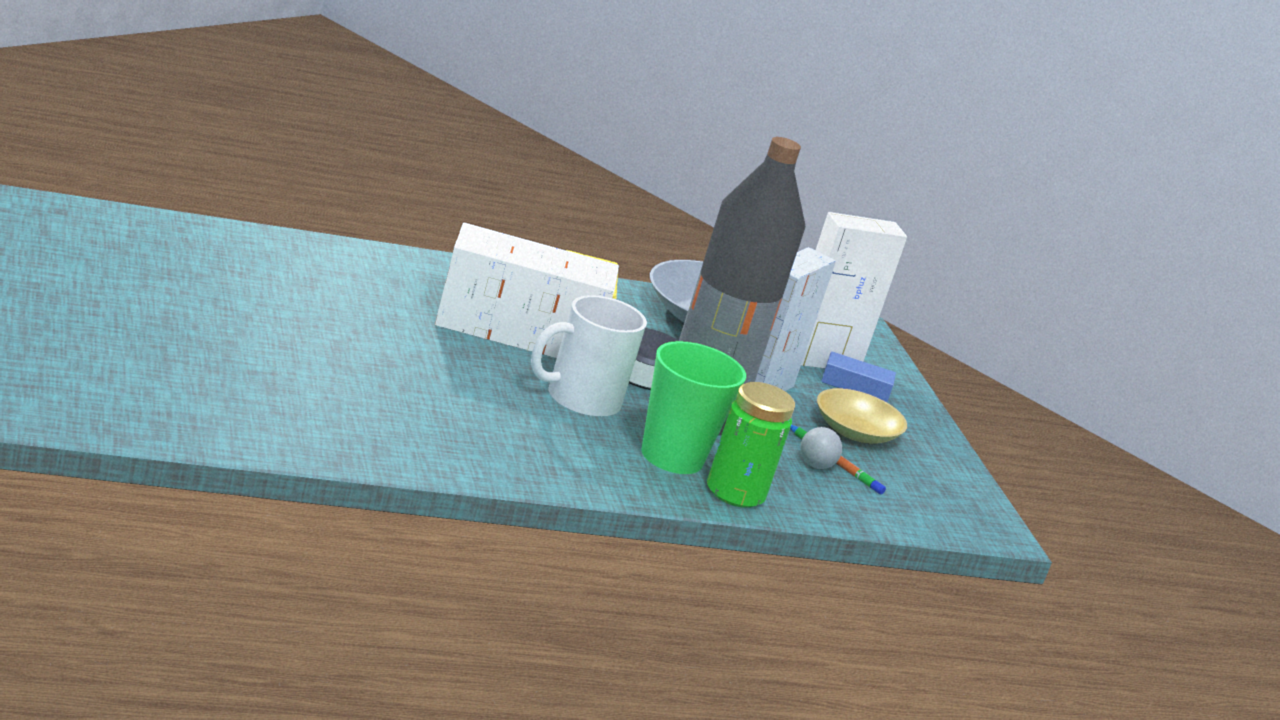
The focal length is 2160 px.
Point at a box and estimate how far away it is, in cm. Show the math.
Pixel: (853, 285)
Endpoints: (844, 354), (865, 218)
Apparent size = sqrt((865 - 844)^2 + (354 - 218)^2) = 138 px
Real size: about 16.3 cm
Distance = focal length * real size / apparent size = 2160 * 16.3 / 138 = 255.1 cm
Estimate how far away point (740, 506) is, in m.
2.098
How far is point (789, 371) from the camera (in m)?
2.348
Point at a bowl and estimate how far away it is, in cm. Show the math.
Pixel: (860, 416)
Endpoints: (818, 403), (904, 431)
Apparent size = sqrt((904 - 818)^2 + (431 - 403)^2) = 90 px
Real size: about 9.7 cm
Distance = focal length * real size / apparent size = 2160 * 9.7 / 90 = 232.8 cm
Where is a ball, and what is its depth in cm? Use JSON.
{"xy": [821, 448], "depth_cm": 219.3}
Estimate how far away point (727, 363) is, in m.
2.143
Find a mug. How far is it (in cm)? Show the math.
Pixel: (592, 355)
Endpoints: (568, 408), (601, 296)
Apparent size = sqrt((601 - 568)^2 + (408 - 296)^2) = 117 px
Real size: about 12.3 cm
Distance = focal length * real size / apparent size = 2160 * 12.3 / 117 = 227.1 cm
